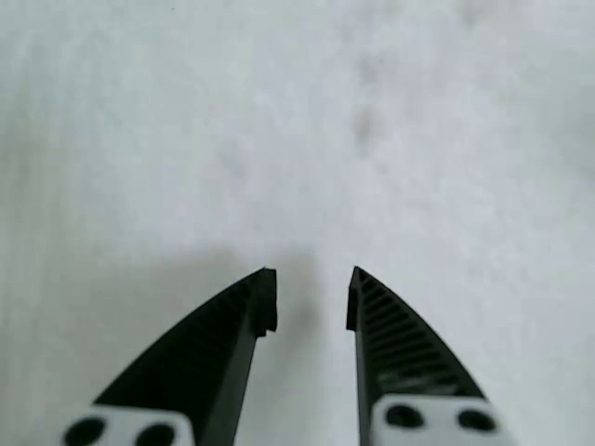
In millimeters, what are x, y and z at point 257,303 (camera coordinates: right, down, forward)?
(-11, 22, 117)

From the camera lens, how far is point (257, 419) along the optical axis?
0.471 feet

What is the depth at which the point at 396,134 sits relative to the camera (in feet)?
0.510

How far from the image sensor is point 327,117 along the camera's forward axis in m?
0.156

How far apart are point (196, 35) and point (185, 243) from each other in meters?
0.080

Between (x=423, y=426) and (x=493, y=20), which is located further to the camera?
(x=493, y=20)

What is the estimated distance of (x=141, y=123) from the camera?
15.7cm

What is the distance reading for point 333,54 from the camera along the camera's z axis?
15.9 centimetres

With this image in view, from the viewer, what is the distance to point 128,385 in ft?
0.279

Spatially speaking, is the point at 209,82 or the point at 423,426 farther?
the point at 209,82

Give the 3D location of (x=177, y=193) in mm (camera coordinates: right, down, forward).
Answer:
(-44, -11, 153)

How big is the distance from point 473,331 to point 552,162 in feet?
0.223

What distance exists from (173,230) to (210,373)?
7.4cm

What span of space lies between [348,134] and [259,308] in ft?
0.243

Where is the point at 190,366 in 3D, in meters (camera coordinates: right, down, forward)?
(-0.023, 0.031, 0.091)

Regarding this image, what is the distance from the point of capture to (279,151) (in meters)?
0.155

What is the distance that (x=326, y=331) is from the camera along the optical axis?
0.148 m

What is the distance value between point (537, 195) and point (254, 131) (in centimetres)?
10.6

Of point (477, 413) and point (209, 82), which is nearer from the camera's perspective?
point (477, 413)

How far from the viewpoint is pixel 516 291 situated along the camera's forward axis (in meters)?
0.150

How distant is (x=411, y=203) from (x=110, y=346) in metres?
0.118
